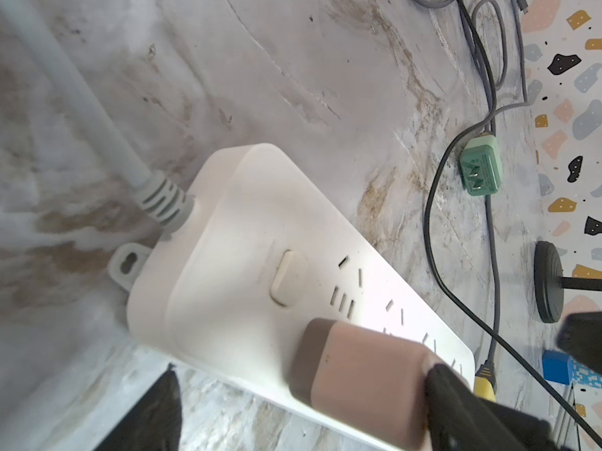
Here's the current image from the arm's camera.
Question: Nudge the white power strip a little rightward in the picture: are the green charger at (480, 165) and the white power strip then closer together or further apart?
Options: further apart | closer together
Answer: closer together

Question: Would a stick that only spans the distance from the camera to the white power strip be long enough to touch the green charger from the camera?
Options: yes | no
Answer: no

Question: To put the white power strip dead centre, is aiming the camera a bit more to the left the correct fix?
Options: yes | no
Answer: yes

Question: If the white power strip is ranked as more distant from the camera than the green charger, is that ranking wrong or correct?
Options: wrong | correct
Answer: wrong

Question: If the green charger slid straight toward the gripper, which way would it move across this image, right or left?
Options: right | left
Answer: left

